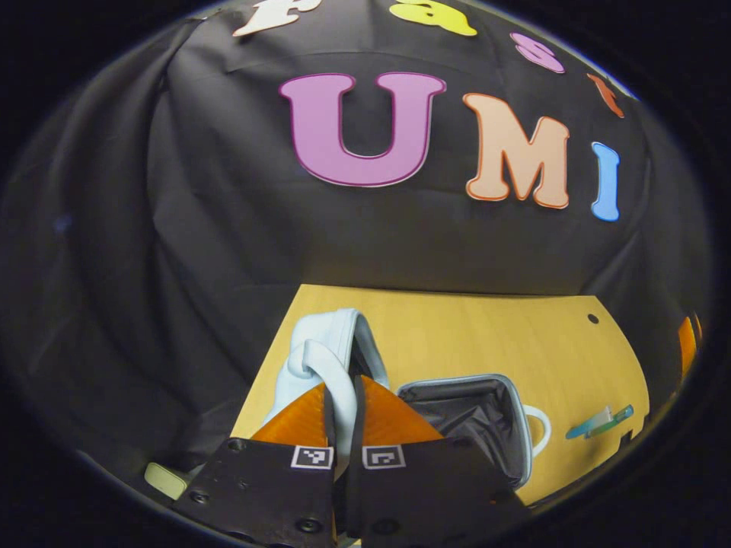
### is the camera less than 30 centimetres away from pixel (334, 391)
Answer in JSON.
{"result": true}

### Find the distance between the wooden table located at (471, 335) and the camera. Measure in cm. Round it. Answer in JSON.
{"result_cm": 54}

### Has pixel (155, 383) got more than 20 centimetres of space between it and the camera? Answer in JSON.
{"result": true}

